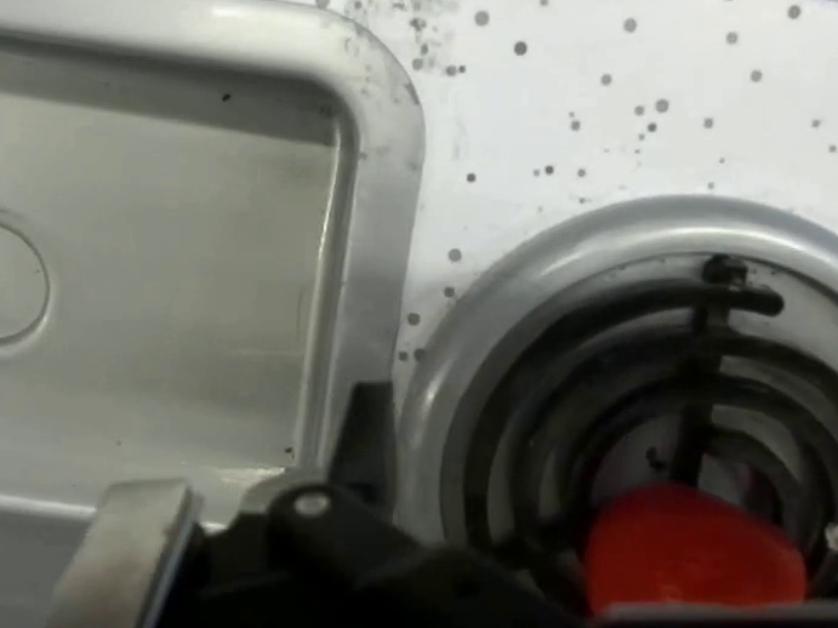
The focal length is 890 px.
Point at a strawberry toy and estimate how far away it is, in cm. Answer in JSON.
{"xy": [694, 554], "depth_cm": 18.2}
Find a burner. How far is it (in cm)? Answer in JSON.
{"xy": [702, 222], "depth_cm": 19.9}
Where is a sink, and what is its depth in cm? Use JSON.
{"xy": [383, 153], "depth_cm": 19.6}
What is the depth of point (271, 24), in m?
0.189
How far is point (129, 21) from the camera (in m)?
0.188
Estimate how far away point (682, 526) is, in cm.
19.0
